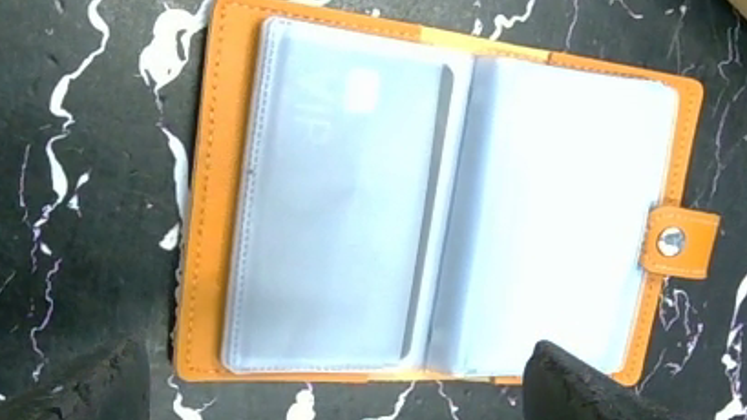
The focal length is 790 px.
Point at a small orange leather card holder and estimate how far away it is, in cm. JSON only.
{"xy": [442, 220], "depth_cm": 22.8}
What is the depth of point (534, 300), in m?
0.24
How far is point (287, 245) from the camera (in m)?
0.21
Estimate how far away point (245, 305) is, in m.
0.21
